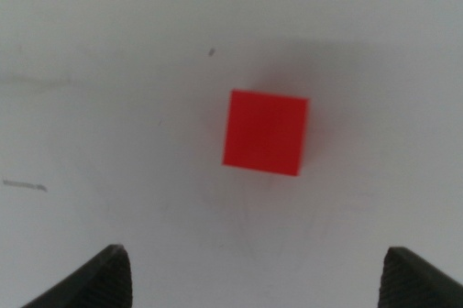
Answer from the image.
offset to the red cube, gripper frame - Right by 1 centimeter, up by 1 centimeter, forward by 14 centimeters.
